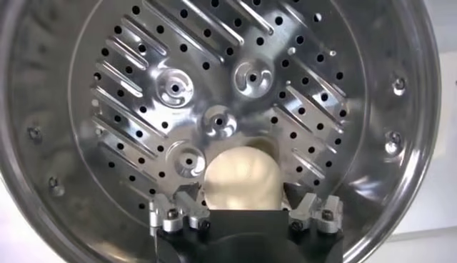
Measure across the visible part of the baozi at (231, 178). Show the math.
Real span ≈ 8.0 cm
Edge pixels: (204, 178), (281, 178)
Span in the image = 281 - 204 = 77 px
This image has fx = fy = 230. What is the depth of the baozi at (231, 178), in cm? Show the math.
Depth = focal length * real span / span in the image = 230 * 8.0 / 77 = 23.9 cm
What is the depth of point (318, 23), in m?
0.203
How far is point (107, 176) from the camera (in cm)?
23.8
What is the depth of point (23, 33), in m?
0.150
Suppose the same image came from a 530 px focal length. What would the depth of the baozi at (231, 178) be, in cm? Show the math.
Depth = focal length * real span / span in the image = 530 * 8.0 / 77 = 55.1 cm
